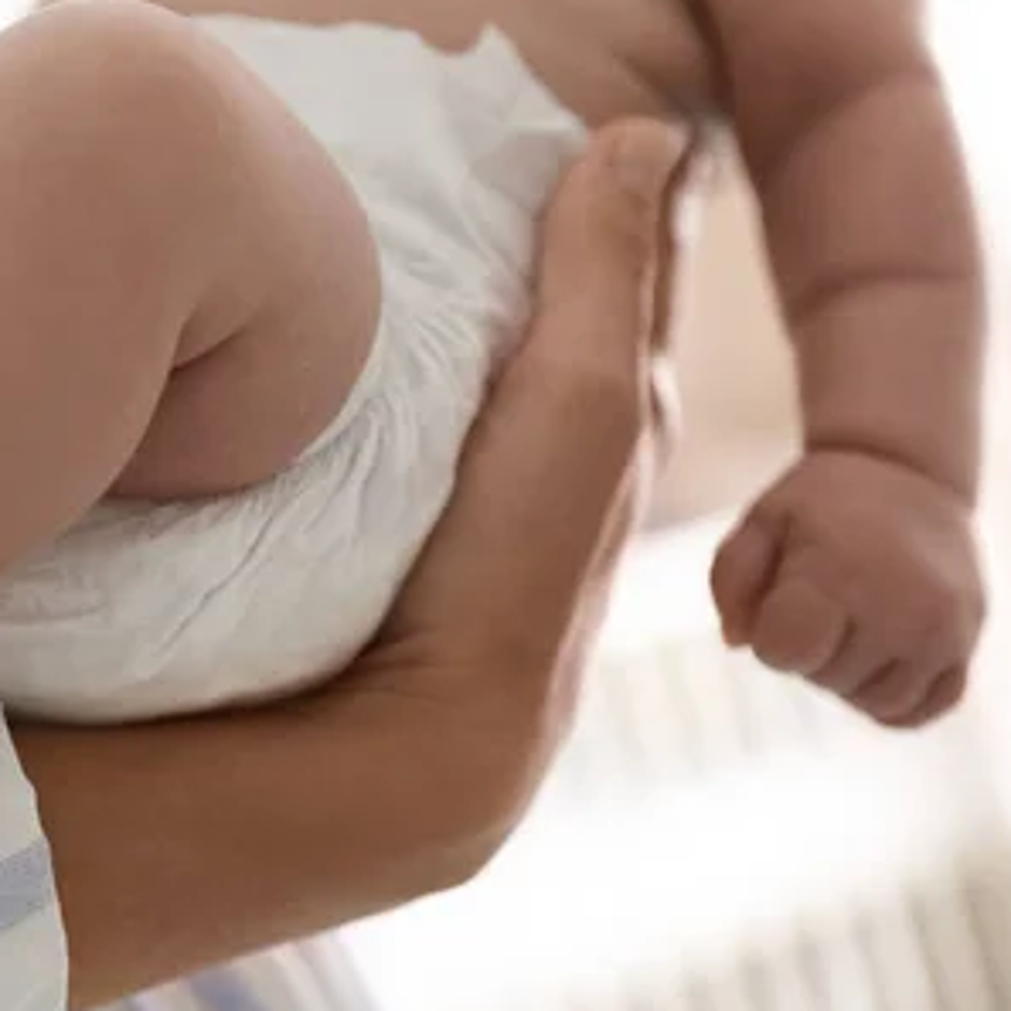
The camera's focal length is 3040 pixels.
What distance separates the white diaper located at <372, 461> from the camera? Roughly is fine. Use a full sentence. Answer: The camera depth at the white diaper located at <372, 461> is 51 cm.
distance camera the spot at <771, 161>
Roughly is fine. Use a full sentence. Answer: The camera sees the spot at <771, 161> at a depth of 62 cm.
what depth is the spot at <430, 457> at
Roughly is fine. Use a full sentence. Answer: The depth of the spot at <430, 457> is 52 cm.
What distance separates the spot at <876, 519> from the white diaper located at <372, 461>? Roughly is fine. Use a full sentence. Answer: Measured point to point, the spot at <876, 519> and the white diaper located at <372, 461> are 10 cm apart.
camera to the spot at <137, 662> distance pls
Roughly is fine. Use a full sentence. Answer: Looking through the camera, the spot at <137, 662> is about 48 cm away.
